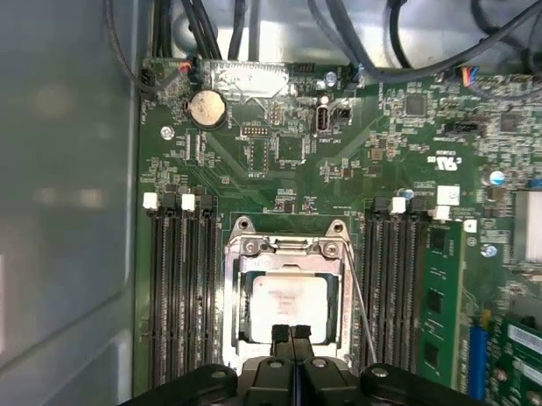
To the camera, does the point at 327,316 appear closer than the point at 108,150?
No

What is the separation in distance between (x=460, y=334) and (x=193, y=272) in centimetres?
16.5

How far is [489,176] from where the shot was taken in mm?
206

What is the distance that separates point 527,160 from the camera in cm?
20.8

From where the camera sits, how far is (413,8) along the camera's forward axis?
0.219 m

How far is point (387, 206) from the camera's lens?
0.640 feet

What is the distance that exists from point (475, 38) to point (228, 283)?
219mm

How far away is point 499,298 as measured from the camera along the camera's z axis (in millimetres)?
208

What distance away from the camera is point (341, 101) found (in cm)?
20.6

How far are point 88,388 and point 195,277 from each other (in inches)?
2.87

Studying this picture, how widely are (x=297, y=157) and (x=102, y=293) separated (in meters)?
0.126

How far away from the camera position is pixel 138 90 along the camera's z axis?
200 millimetres

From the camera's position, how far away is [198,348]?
20.3cm

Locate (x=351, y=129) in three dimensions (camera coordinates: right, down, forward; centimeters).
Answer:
(4.8, -4.3, 20.6)

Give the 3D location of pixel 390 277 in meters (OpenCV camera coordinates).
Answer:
(0.070, 0.044, 0.204)

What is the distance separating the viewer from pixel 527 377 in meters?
0.167

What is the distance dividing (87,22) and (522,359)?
0.257m

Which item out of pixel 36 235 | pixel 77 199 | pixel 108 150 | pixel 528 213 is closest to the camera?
pixel 36 235

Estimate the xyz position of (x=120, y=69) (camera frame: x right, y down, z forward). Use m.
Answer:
(-0.078, -0.069, 0.180)

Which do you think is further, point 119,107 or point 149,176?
point 149,176

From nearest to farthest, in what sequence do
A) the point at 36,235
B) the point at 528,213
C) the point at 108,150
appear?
the point at 36,235 → the point at 108,150 → the point at 528,213

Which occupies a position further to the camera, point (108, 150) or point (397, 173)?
point (397, 173)
